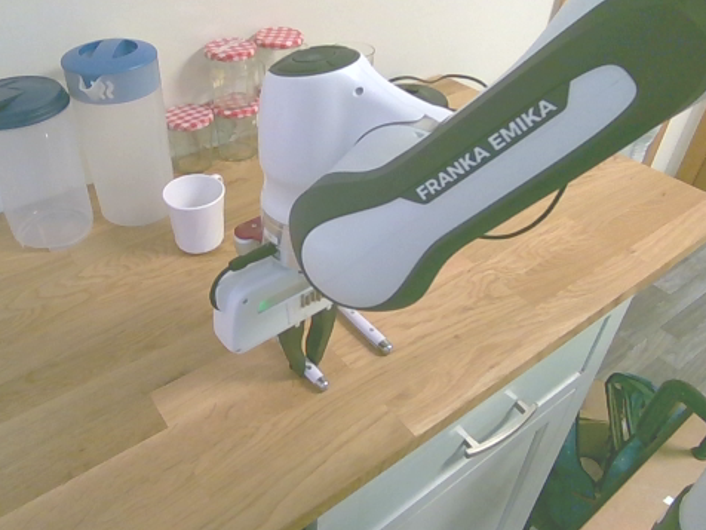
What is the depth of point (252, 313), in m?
0.505
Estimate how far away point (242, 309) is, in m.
0.492
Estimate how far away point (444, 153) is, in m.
0.302
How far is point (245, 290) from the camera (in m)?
0.486
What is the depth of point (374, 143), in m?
0.392
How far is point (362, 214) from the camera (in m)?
0.334
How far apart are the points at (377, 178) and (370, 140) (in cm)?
8.0
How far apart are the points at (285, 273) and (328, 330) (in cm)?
12.9
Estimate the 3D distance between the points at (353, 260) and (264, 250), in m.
0.165
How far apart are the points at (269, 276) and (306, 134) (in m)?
0.137
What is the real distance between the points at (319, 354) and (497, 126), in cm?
38.9
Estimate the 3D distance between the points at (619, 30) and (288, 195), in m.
0.260
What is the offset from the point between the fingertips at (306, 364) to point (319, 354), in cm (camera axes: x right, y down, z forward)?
1.4, -1.4, -1.3
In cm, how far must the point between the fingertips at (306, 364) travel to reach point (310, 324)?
5.2
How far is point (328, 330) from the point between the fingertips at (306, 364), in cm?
5.5
